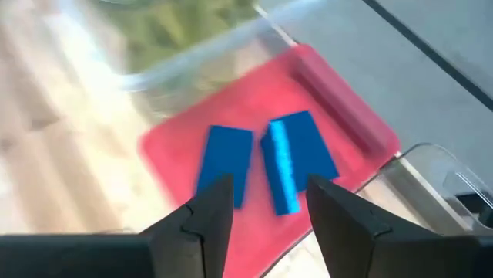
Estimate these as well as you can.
The red tray at (338, 100) lies to the gripper's right.
Moving straight along its axis, the tool tip reaches the level of the red tray at (338, 100) after 26 cm.
